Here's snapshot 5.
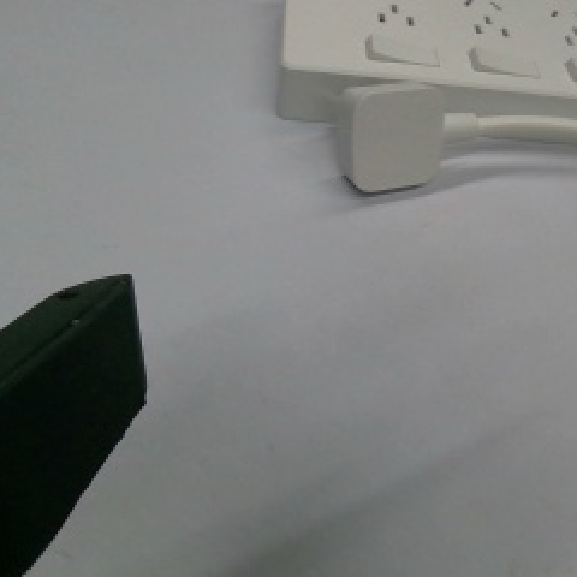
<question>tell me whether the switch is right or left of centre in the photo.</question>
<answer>Right</answer>
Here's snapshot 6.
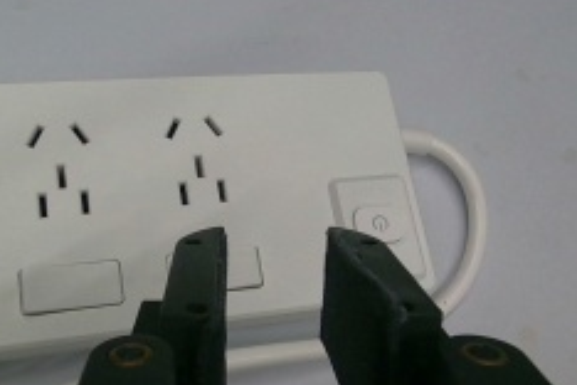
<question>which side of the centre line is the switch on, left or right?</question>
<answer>Left</answer>
